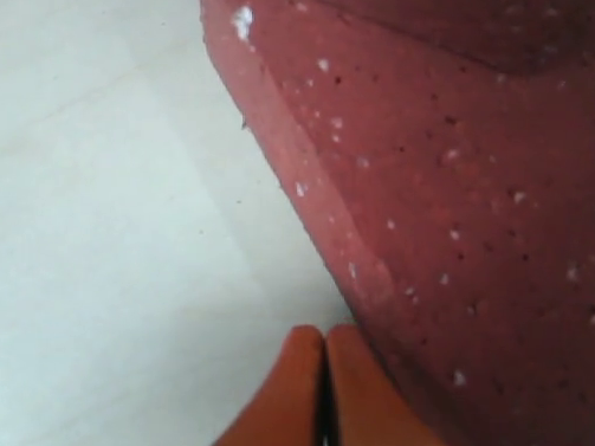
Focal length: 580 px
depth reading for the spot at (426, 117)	10.1 centimetres
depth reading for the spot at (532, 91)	10.3 centimetres
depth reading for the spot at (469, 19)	9.5 centimetres
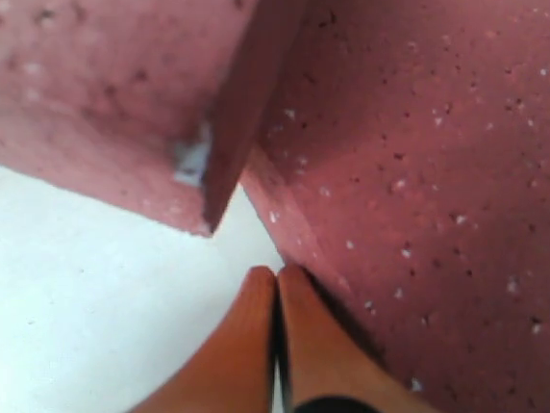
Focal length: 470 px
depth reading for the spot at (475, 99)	10.4 centimetres
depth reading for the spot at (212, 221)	8.2 centimetres
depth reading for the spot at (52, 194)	14.4 centimetres
